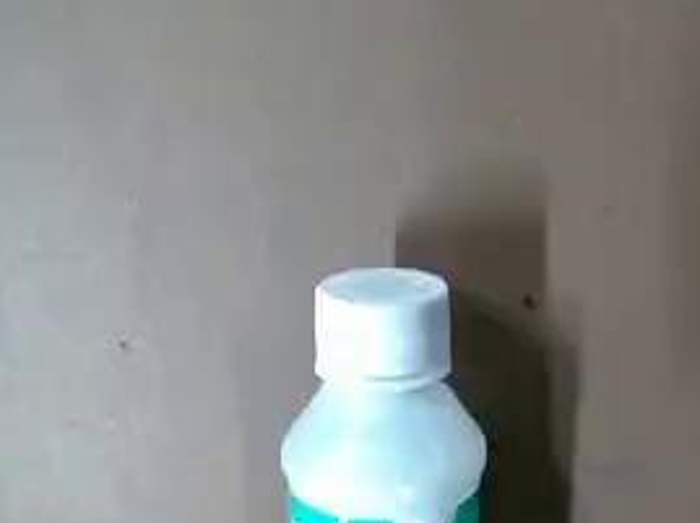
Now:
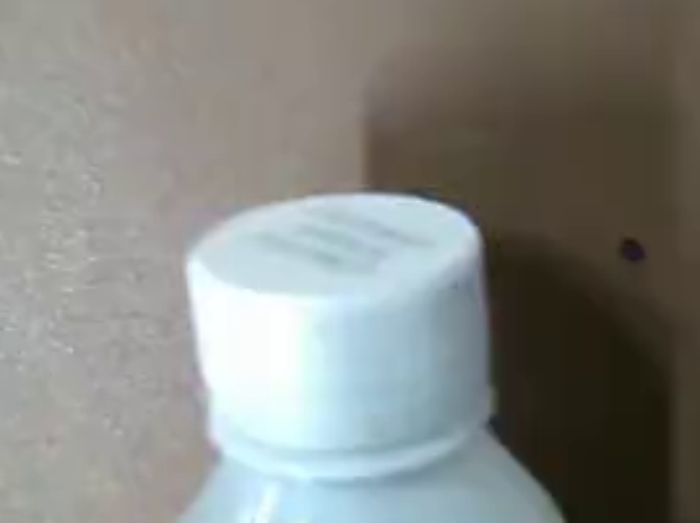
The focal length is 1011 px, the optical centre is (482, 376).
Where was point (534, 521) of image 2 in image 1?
[466, 427]
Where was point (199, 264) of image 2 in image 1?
[318, 291]
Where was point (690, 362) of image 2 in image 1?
[559, 363]
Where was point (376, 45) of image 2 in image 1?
[402, 197]
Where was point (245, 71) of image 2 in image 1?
[338, 207]
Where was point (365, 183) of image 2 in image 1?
[393, 262]
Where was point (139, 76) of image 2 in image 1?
[286, 208]
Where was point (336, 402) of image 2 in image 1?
[378, 353]
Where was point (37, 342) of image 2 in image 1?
[213, 344]
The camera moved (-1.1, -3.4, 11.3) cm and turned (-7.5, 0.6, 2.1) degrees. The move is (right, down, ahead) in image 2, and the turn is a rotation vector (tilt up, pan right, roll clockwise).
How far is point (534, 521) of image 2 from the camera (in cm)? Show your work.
Same point in image 1: (466, 427)
Lens distortion: small
With the camera's turn undone = (466, 427) rotated by (7.5, -0.6, -2.1) degrees = (455, 295)
Shift in y = 295 − 521 = -226 px
Pixels from centre = 295 − 376 = -81 px
Depth = (focal length × move down − pixels from centre × move ahead) / shift = (1011 × (-3.4) − (-81) × 11.3) / (-226) = (-3437.4 − (-915.3)) / (-226) = -2522.1 / (-226) = 11.2 cm
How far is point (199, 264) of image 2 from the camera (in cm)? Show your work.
Same point in image 1: (318, 291)
Lens distortion: small
With the camera's turn undone = (318, 291) rotated by (7.5, -0.6, -2.1) degrees = (298, 162)
Shift in y = 162 − 264 = -102 px
Pixels from centre = 162 − 376 = -214 px
Depth = (focal length × move down − pixels from centre × move ahead) / shift = (1011 × (-3.4) − (-214) × 11.3) / (-102) = (-3437.4 − (-2418.2)) / (-102) = -1019.2 / (-102) = 10.0 cm
